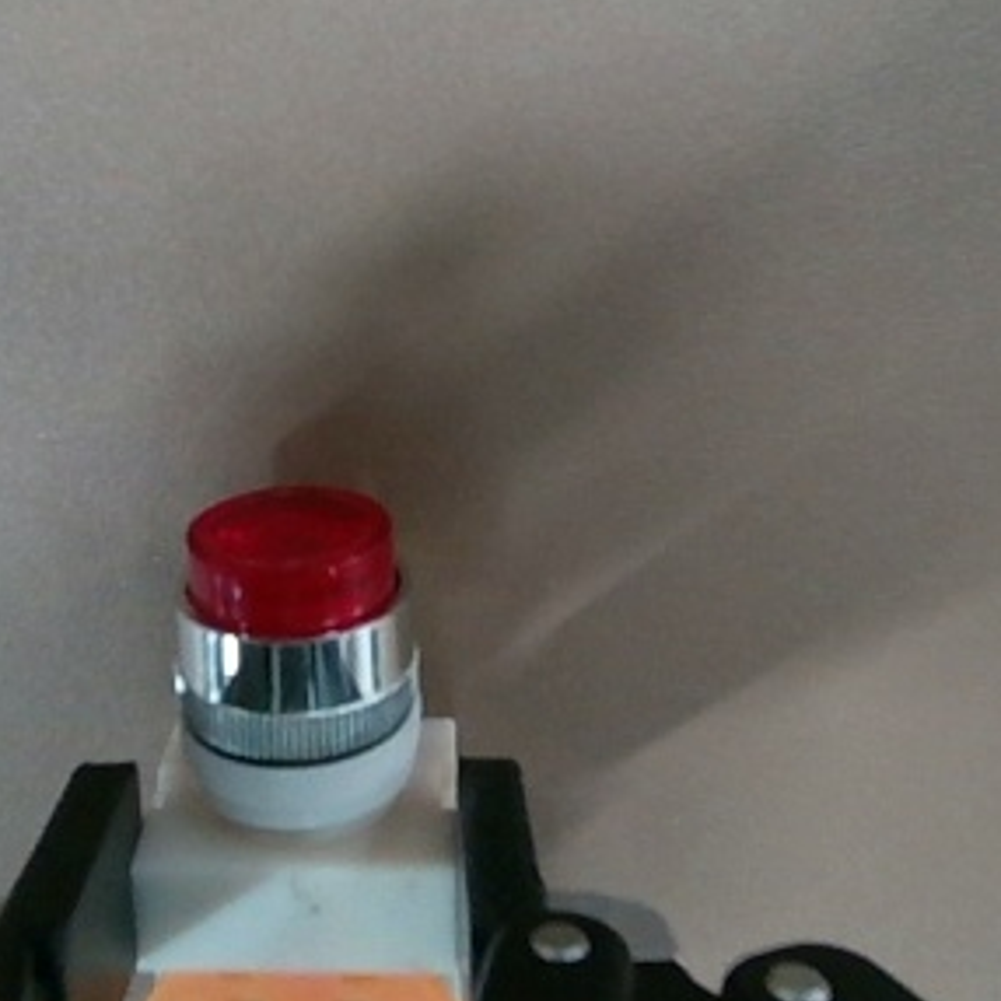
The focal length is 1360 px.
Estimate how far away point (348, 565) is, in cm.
14.1
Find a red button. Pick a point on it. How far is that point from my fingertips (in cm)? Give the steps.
Where the fingertips would meet: pixel (296, 839), depth ~ 16.4 cm
Red button: pixel (288, 558), depth ~ 14.1 cm
Forward = object depth - fingertip depth = 14.1 - 16.4 = -2.3 cm
Right of the fingertips ~ 0.1 cm
Down from the fingertips ~ -3.8 cm
Distance = sqrt(forward**2 + right**2 + down**2) = sqrt((-2.3)**2 + 0.1**2 + (-3.8)**2) = 4.4 cm
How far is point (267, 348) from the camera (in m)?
0.159
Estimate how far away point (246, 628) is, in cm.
14.1
